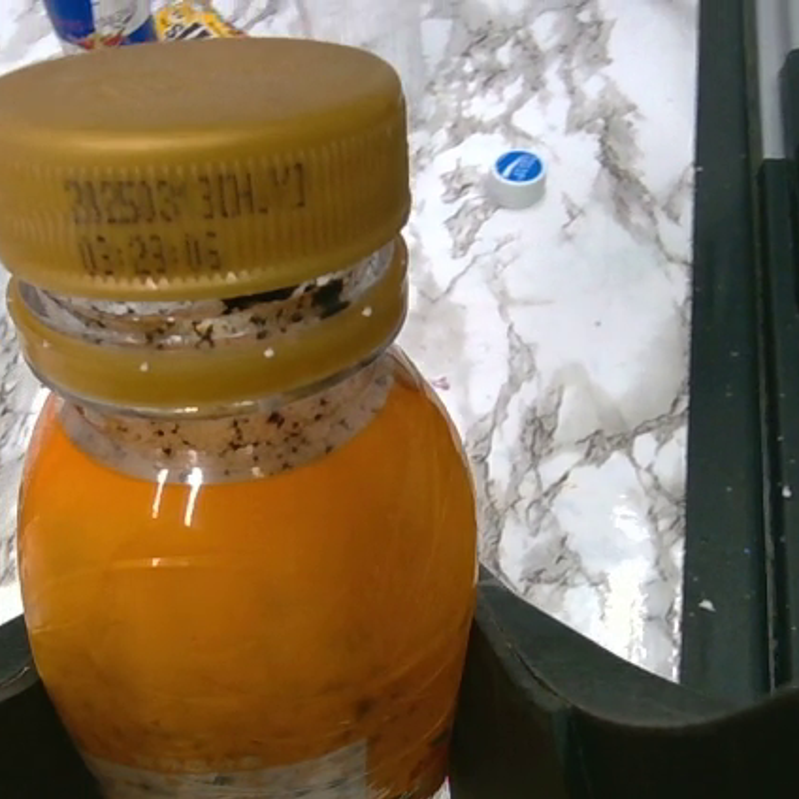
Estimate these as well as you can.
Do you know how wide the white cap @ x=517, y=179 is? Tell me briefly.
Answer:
Looks like 2.9 centimeters.
